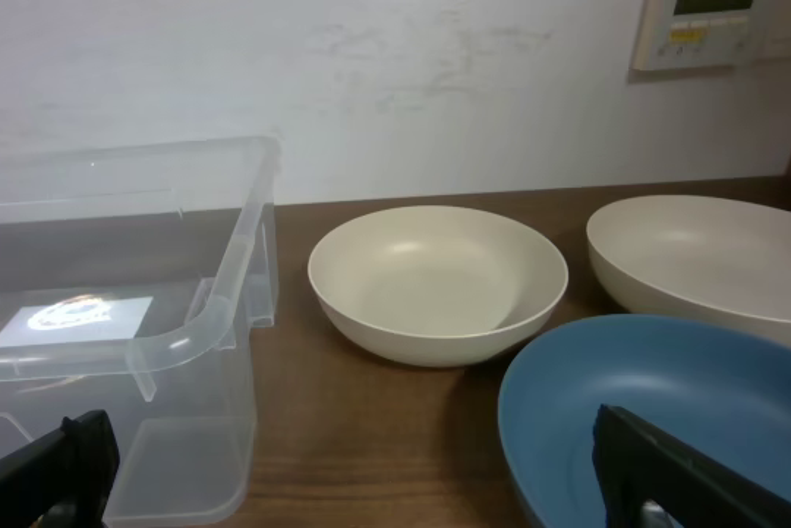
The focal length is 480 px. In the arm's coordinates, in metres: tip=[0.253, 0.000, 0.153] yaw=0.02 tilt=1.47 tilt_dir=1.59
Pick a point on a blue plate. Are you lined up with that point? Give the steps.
Blue plate: pixel (714, 382)
Going straight down, the gripper lands: below the picture
Offset right in the picture ≈ 0.217 m
Offset up in the picture ≈ 0.148 m
Picture right, in the arm's axes = (cos(yaw), sin(yaw)) = (cos(0.02), sin(0.02)) = (1.000, 0.020)
Picture up, in the arm's axes = (-sin(yaw), cos(yaw)) = (-0.020, 1.000)
Move = offset right × picture right + offset up × picture up = 0.217 × (1.000, 0.020) + 0.148 × (-0.020, 1.000) = (0.214, 0.152) m
New position = tip + move = (0.253, 0.000) + (0.214, 0.152) = (0.467, 0.152) m
Distance to move = √(0.214² + 0.152²) = 0.262 m
Lined up (within 0.02 m)? 0.262 ≥ 0.02, so no
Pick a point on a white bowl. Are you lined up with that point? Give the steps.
White bowl: pixel (440, 279)
Going straight down, the gripper lands: below the picture
Offset right in the picture ≈ 0.079 m
Offset up in the picture ≈ 0.308 m
Picture right, in the arm's axes = (cos(yaw), sin(yaw)) = (cos(0.02), sin(0.02)) = (1.000, 0.020)
Picture up, in the arm's axes = (-sin(yaw), cos(yaw)) = (-0.020, 1.000)
Move = offset right × picture right + offset up × picture up = 0.079 × (1.000, 0.020) + 0.308 × (-0.020, 1.000) = (0.073, 0.310) m
New position = tip + move = (0.253, 0.000) + (0.073, 0.310) = (0.326, 0.310) m
Distance to move = √(0.073² + 0.310²) = 0.318 m
Lined up (within 0.02 m)? 0.318 ≥ 0.02, so no
